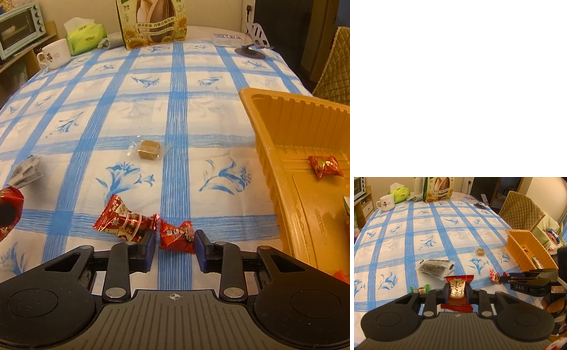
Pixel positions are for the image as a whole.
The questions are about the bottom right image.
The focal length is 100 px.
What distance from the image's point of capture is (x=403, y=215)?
0.380 m

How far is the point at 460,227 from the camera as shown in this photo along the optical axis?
0.374 metres

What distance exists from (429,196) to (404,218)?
0.219 m

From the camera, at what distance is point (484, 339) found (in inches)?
1.48

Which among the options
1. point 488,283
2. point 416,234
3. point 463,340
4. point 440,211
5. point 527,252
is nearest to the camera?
point 463,340

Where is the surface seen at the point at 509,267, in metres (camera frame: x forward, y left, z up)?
(0.294, -0.168, -0.020)

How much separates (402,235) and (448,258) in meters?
0.186

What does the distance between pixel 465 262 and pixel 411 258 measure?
0.482 ft

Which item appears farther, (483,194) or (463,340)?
(483,194)

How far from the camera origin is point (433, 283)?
0.219 metres

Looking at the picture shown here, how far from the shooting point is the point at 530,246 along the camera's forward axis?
1.272 ft

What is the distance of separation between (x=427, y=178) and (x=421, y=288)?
20.36 inches

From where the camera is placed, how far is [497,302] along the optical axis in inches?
3.26

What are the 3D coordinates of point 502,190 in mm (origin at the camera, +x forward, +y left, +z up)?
(3012, -1850, 2935)

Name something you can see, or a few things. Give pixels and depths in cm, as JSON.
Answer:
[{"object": "red date-candy packet", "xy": [456, 293], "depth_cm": 13.4}]

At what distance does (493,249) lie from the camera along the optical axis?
332 mm

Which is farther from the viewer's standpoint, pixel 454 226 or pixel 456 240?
pixel 454 226

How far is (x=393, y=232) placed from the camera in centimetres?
29.9
